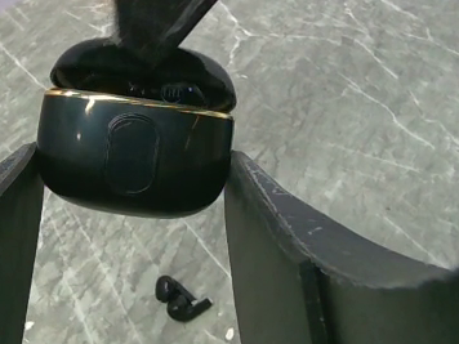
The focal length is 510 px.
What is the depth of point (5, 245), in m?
0.11
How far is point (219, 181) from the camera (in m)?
0.14
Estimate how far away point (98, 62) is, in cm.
13.2
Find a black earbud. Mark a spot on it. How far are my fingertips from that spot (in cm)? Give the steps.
Where the fingertips would meet: at (138, 161), depth ≈ 14.9 cm
Black earbud: at (183, 307), depth ≈ 34.7 cm
Ahead = object depth - fingertip depth = 34.7 - 14.9 = 19.8 cm
Right of the fingertips ≈ 2.3 cm
Down from the fingertips ≈ 12.4 cm
Total distance = √(ahead² + right² + down²) = √(19.8² + 2.3² + 12.4²) = 23.5 cm
